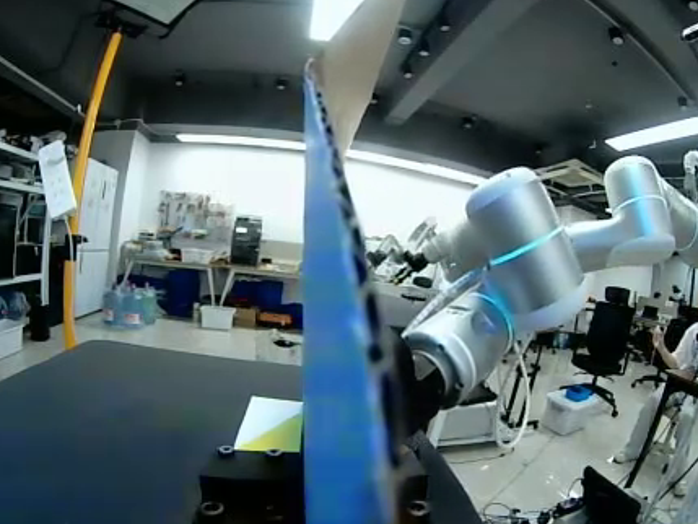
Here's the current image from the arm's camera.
Question: Guess how far the point at column 554, row 57 is from the lens. In metres, please. No need to be exact. Number only.
Answer: 2.6

Question: Camera distance of the point at column 495, row 109 (metres)? No need to be exact. Number only.
Answer: 4.2

Question: the depth at the point at column 83, row 51 (metres)? No need to be exact. Number only.
Answer: 2.4

Question: How far is the point at column 217, row 104 from me, looking through this camera (metres)? No need to be exact. Number only.
Answer: 4.3

Question: How far is the point at column 236, row 83 from me, looking through this camera (metres)? No need to be exact. Number only.
Answer: 4.3

Question: Estimate how far from the lens the point at column 282, row 155 is. In metres, please. No need to be exact. Number only.
Answer: 4.8

